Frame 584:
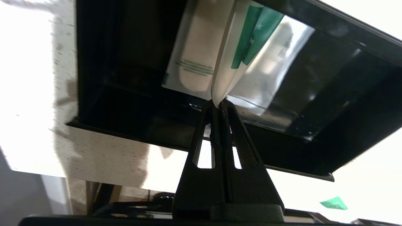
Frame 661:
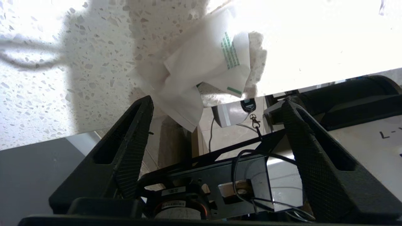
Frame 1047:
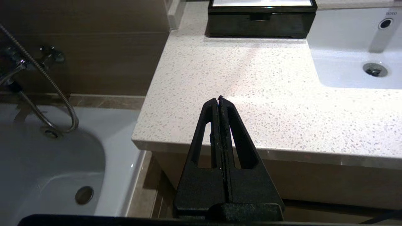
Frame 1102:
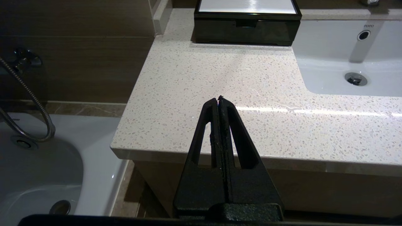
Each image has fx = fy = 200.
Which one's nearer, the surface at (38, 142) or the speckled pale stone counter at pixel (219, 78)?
the speckled pale stone counter at pixel (219, 78)
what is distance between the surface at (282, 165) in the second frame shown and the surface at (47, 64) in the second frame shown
roughly 11.9 inches
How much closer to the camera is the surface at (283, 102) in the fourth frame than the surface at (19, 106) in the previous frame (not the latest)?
16.0 inches
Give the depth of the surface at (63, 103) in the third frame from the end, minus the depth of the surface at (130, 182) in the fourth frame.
-14.2 inches
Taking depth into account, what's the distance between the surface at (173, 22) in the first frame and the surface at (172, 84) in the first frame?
roughly 1.6 inches
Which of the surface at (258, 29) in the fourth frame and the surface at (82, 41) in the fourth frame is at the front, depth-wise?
the surface at (258, 29) in the fourth frame
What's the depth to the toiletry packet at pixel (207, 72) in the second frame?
roughly 5.2 inches
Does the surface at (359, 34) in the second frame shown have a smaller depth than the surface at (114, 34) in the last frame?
yes
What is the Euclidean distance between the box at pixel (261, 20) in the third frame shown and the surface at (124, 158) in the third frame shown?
roughly 19.1 inches
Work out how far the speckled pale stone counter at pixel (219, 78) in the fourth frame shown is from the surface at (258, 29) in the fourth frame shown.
roughly 5.7 inches
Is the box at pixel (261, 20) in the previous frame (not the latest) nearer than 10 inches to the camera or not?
no
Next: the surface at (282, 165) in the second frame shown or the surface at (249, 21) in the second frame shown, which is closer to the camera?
the surface at (249, 21) in the second frame shown
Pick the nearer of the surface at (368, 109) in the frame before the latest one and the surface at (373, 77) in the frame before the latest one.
the surface at (368, 109) in the frame before the latest one
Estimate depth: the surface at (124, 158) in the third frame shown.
roughly 22.2 inches
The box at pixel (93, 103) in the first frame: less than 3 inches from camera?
no
